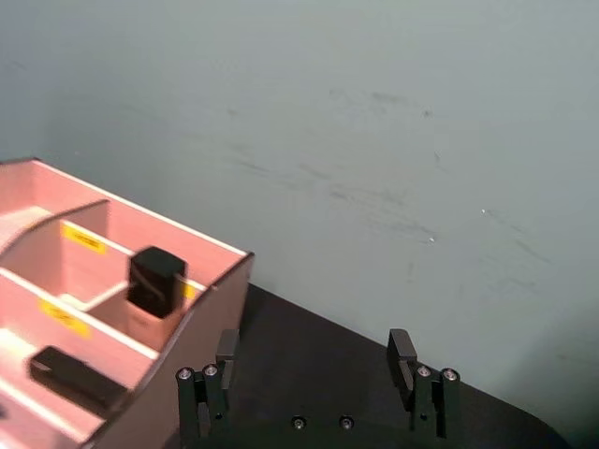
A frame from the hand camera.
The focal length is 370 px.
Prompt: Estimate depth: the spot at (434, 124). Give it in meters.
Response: Maybe 0.39 meters.

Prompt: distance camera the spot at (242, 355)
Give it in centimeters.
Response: Approximately 40 centimeters.

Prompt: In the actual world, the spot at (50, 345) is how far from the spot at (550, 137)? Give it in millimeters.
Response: Just about 475 millimeters.

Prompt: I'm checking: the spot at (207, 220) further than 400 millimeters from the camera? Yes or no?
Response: Yes

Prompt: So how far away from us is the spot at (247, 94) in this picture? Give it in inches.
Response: I'd estimate 18 inches.

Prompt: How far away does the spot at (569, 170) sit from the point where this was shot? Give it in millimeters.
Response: 357 millimeters or so.

